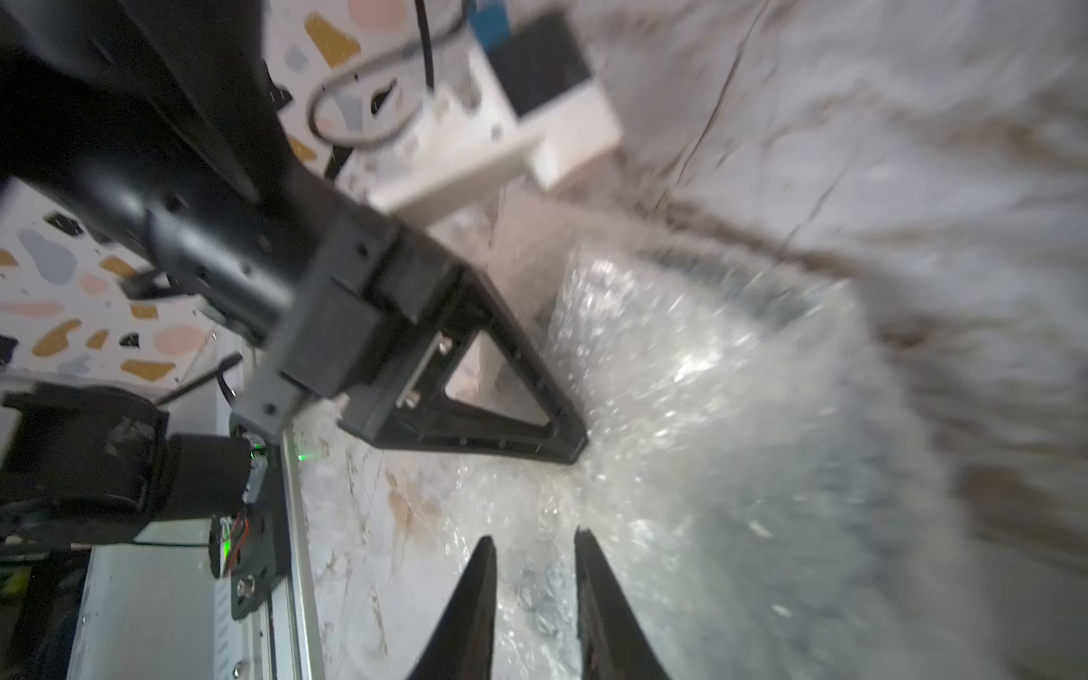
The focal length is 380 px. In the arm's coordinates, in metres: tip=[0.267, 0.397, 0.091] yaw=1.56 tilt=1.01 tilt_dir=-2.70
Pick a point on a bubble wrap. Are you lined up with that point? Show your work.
Bubble wrap: at (753, 485)
Where the gripper would land if lowered vertically: (638, 541)
Error right in the image ≈ 0.043 m
Error up in the image ≈ 0.017 m
Image right, in the arm's axes = (cos(yaw), sin(yaw)) = (cos(1.56), sin(1.56)) = (0.011, 1.000)
Image up, in the arm's axes = (-sin(yaw), cos(yaw)) = (-1.000, 0.011)
Move = error right × image right + error up × image up = 0.043 × (0.011, 1.000) + 0.017 × (-1.000, 0.011) = (-0.017, 0.043) m
Target = tip + move = (0.267, 0.397) + (-0.017, 0.043) = (0.250, 0.440) m
Distance to move = √((-0.017)² + 0.043²) = 0.046 m
Lined up (within 0.02 m)? 0.046 ≥ 0.02, so no
